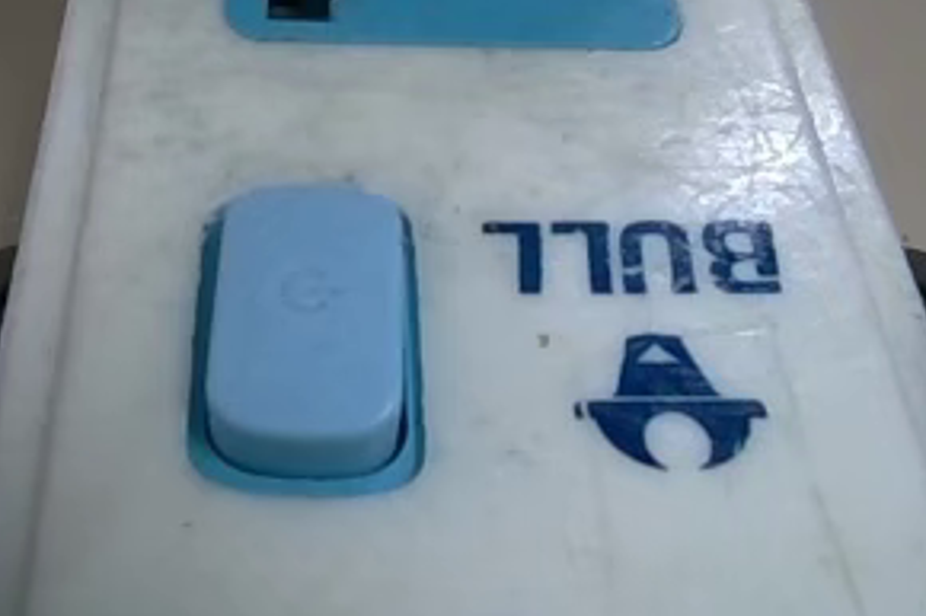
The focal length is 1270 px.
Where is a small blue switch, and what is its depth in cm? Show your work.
Location: (311, 304)
Opposite edges: (209, 331), (407, 331)
Span in the image = 407 - 209 = 198 px
Actual span ≈ 1.1 cm
Distance from the camera = focal length · actual span / span in the image = 1270 · 1.1 / 198 = 7.1 cm
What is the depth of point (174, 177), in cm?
8.3
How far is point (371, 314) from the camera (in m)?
0.073
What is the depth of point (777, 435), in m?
0.071
